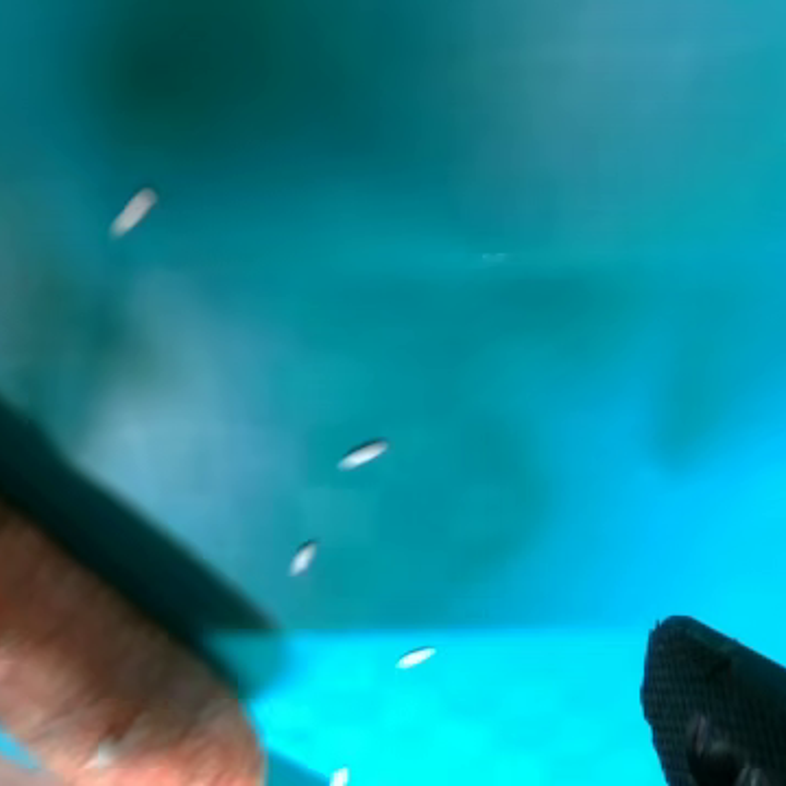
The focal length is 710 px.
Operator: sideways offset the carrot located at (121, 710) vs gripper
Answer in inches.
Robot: 1.1 to the left
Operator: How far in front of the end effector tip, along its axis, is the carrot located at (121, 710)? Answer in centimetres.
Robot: 0.6
